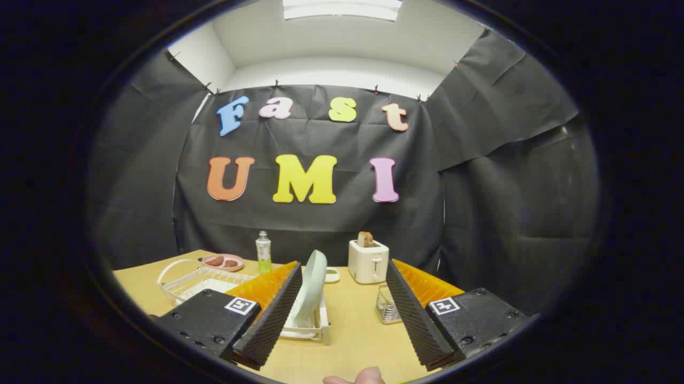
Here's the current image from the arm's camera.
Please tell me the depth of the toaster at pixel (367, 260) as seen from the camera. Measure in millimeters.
Close to 562 millimeters.
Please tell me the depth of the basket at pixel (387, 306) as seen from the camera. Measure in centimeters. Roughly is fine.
29 centimeters.
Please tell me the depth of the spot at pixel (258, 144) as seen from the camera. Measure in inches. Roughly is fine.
Close to 34 inches.
